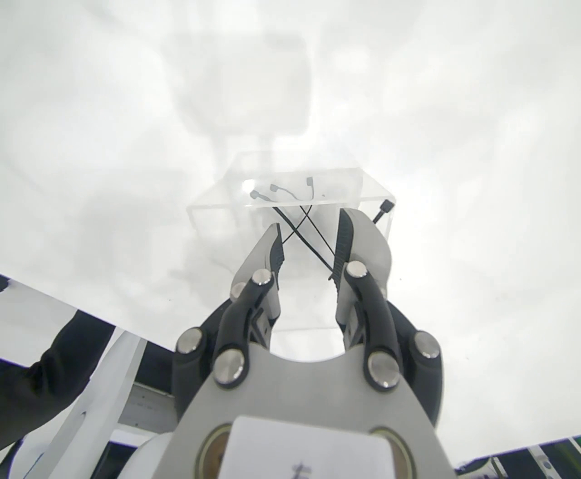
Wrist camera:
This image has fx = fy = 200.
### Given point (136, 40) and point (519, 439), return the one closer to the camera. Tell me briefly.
point (136, 40)

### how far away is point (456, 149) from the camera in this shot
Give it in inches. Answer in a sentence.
The depth is 4.9 in.

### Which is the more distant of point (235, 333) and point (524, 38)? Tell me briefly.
point (524, 38)

